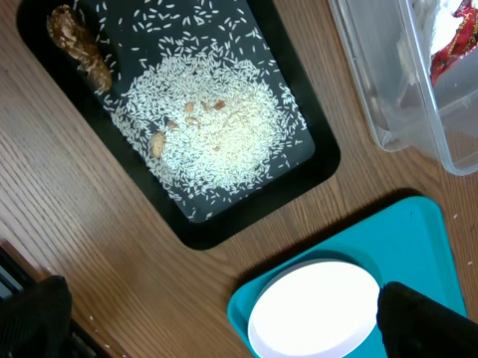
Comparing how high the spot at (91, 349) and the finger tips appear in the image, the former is lower.
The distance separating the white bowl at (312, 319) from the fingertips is 0.413 meters.
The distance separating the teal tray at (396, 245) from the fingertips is 0.413 meters.
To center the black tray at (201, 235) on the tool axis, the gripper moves 0.028 meters left and 0.144 meters down.
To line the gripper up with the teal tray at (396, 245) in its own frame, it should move 0.229 meters right and 0.198 meters down.
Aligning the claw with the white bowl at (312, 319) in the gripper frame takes 0.120 meters right and 0.305 meters down.
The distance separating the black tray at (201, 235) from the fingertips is 0.272 meters.
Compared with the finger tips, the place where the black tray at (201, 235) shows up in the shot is higher.
